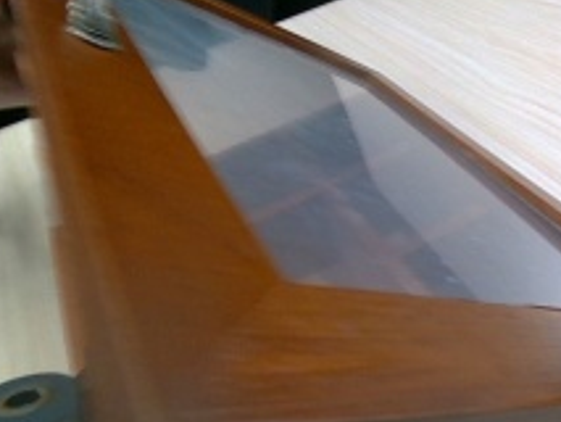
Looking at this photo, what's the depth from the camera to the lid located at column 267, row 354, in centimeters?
6.6
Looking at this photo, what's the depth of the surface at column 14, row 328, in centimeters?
35.5
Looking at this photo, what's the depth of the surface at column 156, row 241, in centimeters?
7.7
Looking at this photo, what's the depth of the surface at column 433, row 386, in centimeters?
7.1
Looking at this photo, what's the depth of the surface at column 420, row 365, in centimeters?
7.4
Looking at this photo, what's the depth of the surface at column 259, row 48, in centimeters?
27.3
